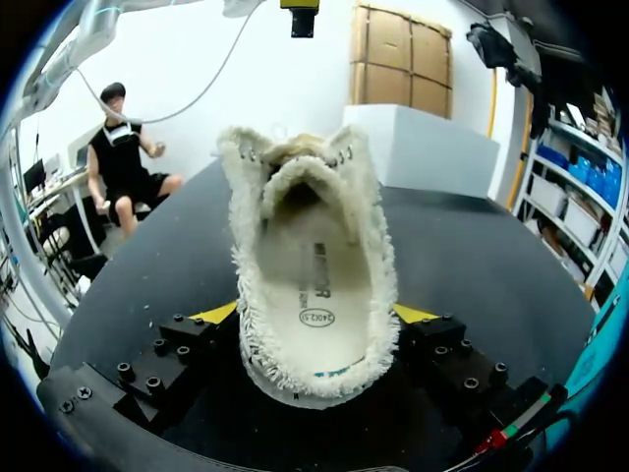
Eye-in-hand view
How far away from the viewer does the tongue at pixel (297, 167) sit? around 113 millimetres
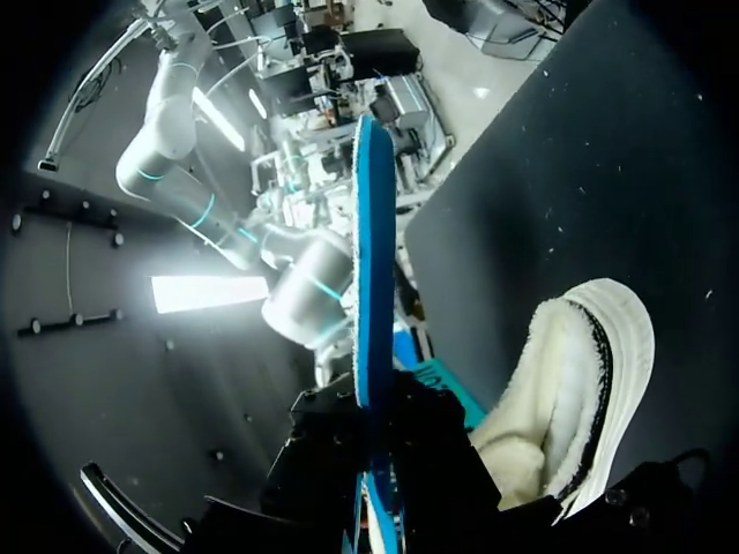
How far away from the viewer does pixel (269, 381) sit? around 3926 millimetres
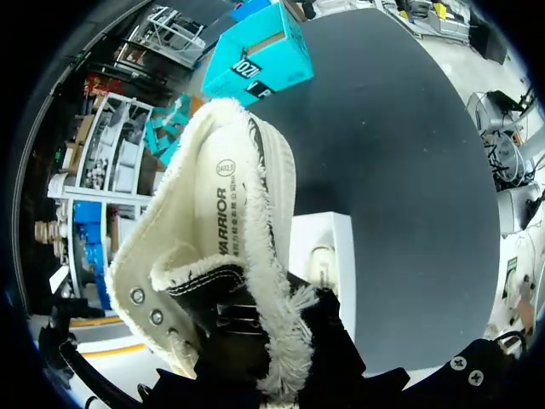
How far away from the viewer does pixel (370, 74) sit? around 306 millimetres
